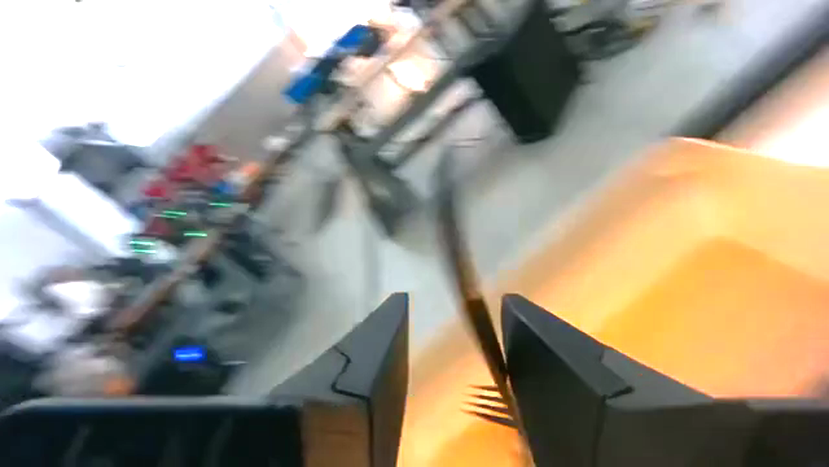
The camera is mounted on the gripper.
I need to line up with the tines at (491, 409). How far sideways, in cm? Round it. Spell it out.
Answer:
four centimetres to the right
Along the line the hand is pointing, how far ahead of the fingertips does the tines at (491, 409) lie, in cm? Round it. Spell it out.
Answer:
eleven centimetres
